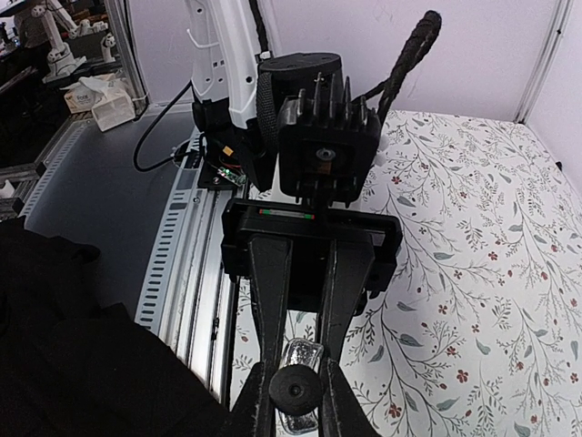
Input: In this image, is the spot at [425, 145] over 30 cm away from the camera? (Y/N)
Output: Y
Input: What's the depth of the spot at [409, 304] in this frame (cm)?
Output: Looks like 36.9 cm.
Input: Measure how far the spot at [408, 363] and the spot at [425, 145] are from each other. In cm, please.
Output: Just about 42.4 cm.
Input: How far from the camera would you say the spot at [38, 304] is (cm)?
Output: It's about 29.2 cm away.
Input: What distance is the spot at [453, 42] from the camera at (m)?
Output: It's roughly 0.568 m from the lens.
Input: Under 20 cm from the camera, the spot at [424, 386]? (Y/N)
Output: N
